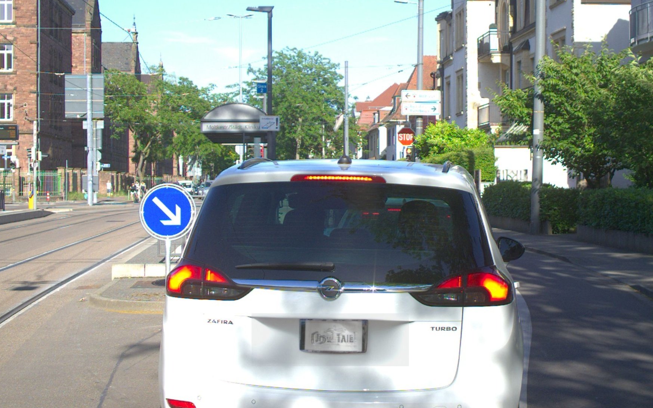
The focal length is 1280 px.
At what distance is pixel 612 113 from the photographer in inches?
1178

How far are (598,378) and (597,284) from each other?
9248mm

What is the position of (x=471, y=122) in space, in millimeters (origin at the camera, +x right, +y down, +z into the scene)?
(7847, -4345, 69044)

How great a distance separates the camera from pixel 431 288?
5827 millimetres

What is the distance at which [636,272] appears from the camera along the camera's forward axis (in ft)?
70.8

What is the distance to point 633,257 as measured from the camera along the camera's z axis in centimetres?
2479

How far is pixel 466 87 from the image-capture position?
7113cm

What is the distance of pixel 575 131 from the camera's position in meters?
34.6

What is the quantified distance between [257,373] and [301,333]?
28 cm

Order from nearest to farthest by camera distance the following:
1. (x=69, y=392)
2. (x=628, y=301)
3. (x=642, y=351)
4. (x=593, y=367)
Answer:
(x=69, y=392)
(x=593, y=367)
(x=642, y=351)
(x=628, y=301)

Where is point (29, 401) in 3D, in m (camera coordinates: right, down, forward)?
(-2.05, 1.36, 8.85)

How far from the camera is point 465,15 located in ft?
233

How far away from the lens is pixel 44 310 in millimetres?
14865

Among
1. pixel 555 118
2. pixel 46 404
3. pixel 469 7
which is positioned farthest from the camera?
pixel 469 7

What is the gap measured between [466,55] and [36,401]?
209ft

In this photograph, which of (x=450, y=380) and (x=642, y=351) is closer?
(x=450, y=380)

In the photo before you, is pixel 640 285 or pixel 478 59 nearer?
pixel 640 285

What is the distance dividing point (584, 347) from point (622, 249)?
15.2m

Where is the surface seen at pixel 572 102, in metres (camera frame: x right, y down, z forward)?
(6.66, -2.74, 34.67)

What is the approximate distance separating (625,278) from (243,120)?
43.0 ft

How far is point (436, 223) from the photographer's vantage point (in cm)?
587

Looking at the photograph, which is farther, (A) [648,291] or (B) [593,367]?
(A) [648,291]

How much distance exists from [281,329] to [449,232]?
90cm
